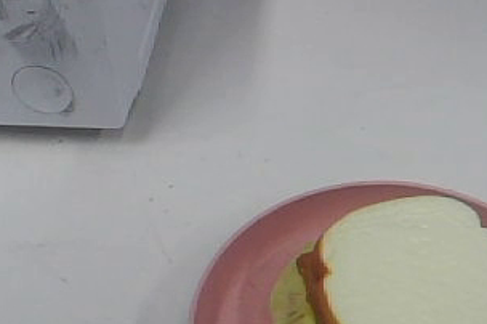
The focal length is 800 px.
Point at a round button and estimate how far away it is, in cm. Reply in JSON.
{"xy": [42, 89], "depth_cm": 49.2}
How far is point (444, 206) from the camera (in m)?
0.43
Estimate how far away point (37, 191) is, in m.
0.50
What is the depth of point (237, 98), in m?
0.57
